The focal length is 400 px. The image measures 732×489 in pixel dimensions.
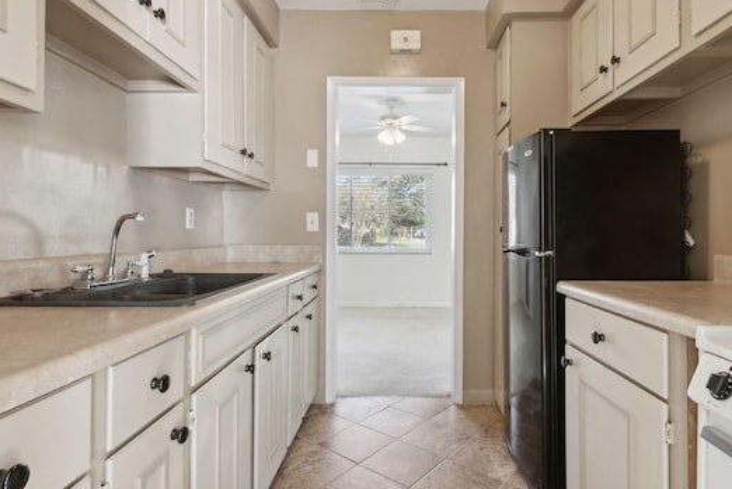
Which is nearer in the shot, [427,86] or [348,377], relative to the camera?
[427,86]

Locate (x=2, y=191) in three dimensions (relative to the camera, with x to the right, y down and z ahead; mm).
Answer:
(-979, -146, 1183)

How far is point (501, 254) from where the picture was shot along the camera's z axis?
2.45 meters

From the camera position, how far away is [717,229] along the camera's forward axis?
1480 millimetres

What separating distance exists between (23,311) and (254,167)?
142 cm

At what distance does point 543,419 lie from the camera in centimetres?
156

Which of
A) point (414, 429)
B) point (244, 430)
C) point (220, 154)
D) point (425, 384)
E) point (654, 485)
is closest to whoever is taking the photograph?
point (654, 485)

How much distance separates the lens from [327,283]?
264cm

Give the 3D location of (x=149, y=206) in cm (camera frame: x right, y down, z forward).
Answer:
(-94, -17, 186)

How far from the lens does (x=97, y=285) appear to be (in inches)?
54.2

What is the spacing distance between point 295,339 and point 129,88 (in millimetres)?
1278

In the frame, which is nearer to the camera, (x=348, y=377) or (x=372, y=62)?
(x=372, y=62)

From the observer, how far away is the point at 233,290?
1.32m

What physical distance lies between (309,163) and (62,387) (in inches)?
83.9

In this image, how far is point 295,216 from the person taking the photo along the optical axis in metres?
2.65

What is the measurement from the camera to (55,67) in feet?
4.40

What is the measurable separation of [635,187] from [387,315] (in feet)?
13.6

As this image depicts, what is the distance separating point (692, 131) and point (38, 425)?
2231 millimetres

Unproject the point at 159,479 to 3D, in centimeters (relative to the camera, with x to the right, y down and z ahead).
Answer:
(-43, 50, 90)

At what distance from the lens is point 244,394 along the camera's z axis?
138 centimetres

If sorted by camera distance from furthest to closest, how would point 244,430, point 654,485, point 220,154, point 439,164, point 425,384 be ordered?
point 439,164, point 425,384, point 220,154, point 244,430, point 654,485

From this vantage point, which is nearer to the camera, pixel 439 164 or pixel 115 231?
pixel 115 231

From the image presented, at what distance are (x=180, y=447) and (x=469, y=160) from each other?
2169 mm
